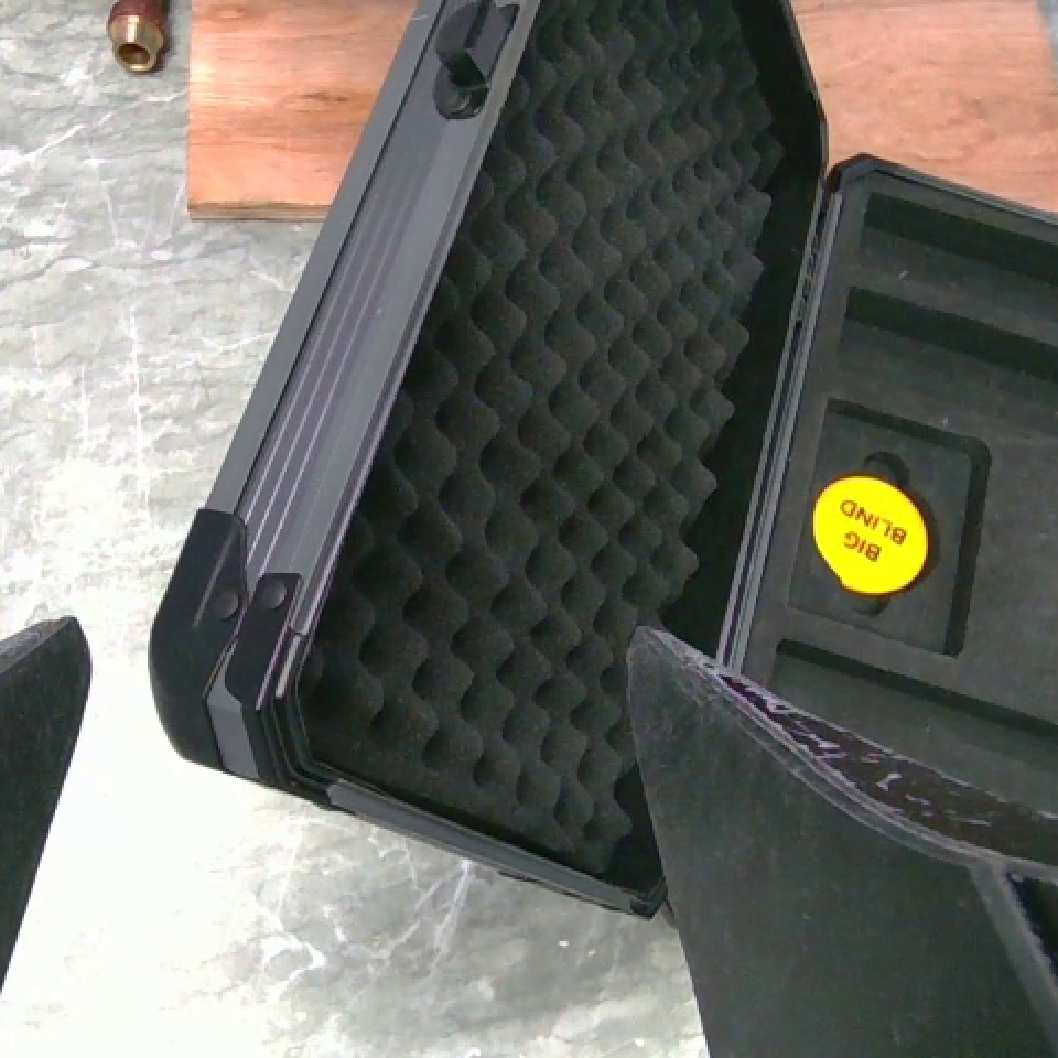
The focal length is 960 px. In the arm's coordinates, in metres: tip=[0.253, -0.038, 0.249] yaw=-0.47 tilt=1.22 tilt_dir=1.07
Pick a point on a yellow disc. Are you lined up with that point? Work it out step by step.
Yellow disc: at (865, 519)
Spot straight below the gripper: (340, 710)
Error right in the picture ≈ 0.211 m
Error up in the picture ≈ 0.099 m
Picture right, in the arm's axes = (cos(yaw), sin(yaw)) = (cos(-0.47), sin(-0.47)) = (0.892, -0.453)
Picture up, in the arm's axes = (-sin(yaw), cos(yaw)) = (0.453, 0.892)
Move = error right × picture right + error up × picture up = 0.211 × (0.892, -0.453) + 0.099 × (0.453, 0.892) = (0.233, -0.007) m
Goal = tip + move = (0.253, -0.038) + (0.233, -0.007) = (0.486, -0.045) m
Distance to move = √(0.233² + (-0.007)²) = 0.233 m
Lined up (within 0.02 m)? 0.233 ≥ 0.02, so no
